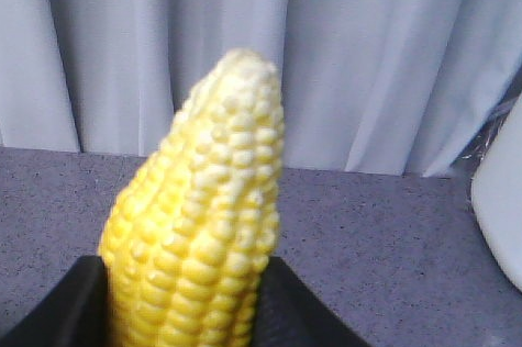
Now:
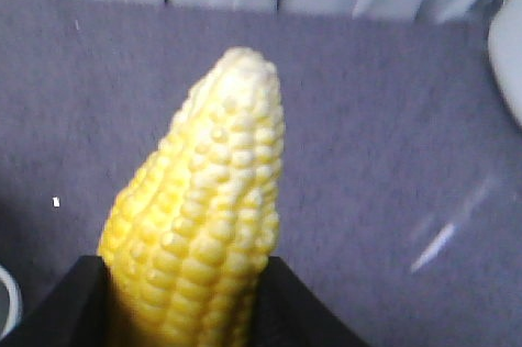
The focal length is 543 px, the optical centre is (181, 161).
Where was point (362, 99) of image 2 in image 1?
[361, 254]
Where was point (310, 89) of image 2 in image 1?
[312, 244]
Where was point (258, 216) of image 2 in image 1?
moved
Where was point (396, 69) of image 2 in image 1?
[390, 225]
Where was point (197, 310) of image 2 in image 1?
moved
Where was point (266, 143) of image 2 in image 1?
moved
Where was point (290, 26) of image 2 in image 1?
[291, 183]
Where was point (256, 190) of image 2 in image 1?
moved
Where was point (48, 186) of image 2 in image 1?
hidden
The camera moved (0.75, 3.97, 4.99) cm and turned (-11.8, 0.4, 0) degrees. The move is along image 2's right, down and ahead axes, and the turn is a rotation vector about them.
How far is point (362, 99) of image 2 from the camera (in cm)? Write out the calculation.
In image 1: (361, 254)
Lens distortion: small
With the camera's turn undone = (361, 254) rotated by (11.8, -0.4, 0) degrees = (354, 141)
Parallax in y = 141 − 99 = 42 px
Pixels from centre = 141 − 161 = -20 px
Depth = (focal length × move down − pixels from centre × move ahead) ÷ parallax = (543 × 3.97 − (-20) × 4.99) ÷ 42 = (2155.71 − (-99.8)) ÷ 42 = 2255.51 ÷ 42 = 53.7 cm
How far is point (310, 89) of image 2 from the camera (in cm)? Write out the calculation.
In image 1: (312, 244)
Lens distortion: small
With the camera's turn undone = (312, 244) rotated by (11.8, -0.4, 0) degrees = (307, 131)
Parallax in y = 131 − 89 = 42 px
Pixels from centre = 131 − 161 = -30 px
Depth = (focal length × move down − pixels from centre × move ahead) ÷ parallax = (543 × 3.97 − (-30) × 4.99) ÷ 42 = (2155.71 − (-149.7)) ÷ 42 = 2305.41 ÷ 42 = 54.9 cm
